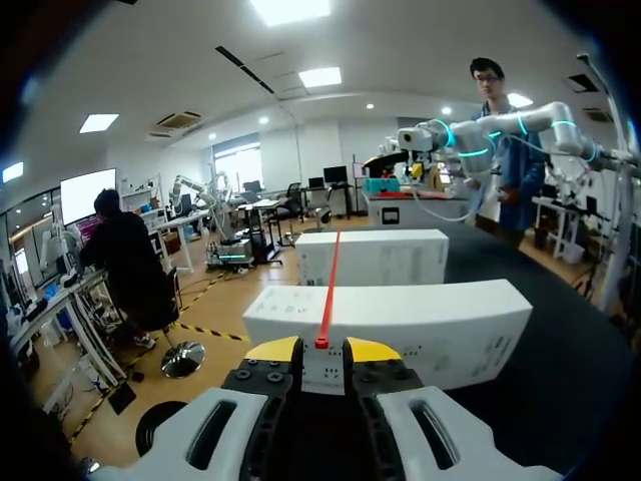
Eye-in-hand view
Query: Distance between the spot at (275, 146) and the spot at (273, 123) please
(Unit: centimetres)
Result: approx 75.4 centimetres
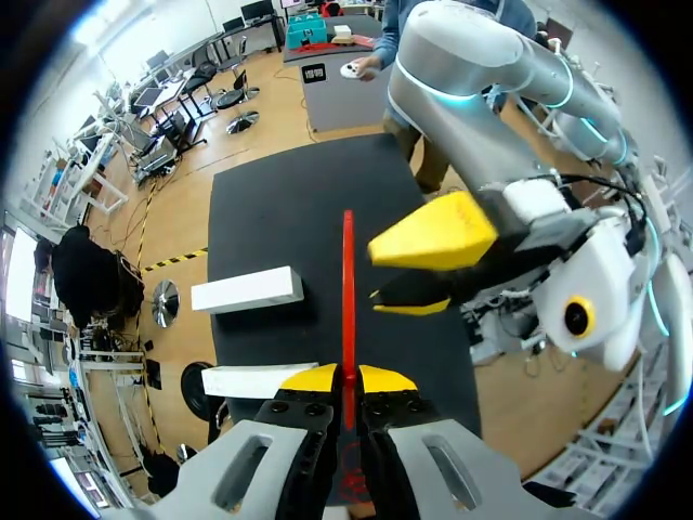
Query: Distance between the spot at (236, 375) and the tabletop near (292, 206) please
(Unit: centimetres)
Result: approx 48.9 centimetres
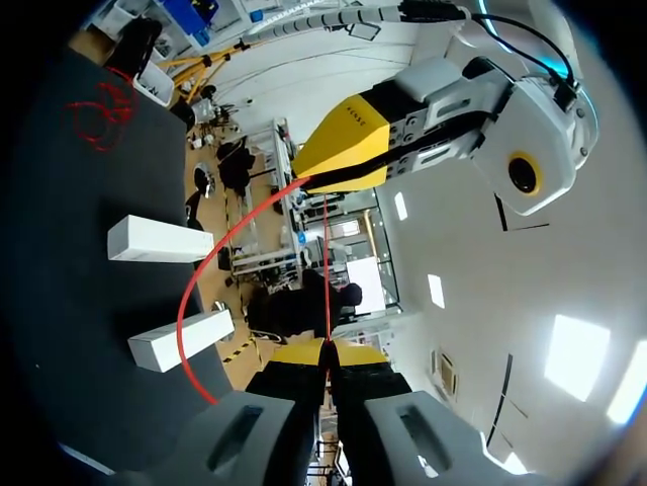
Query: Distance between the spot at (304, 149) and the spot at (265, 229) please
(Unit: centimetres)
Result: approx 340.1 centimetres
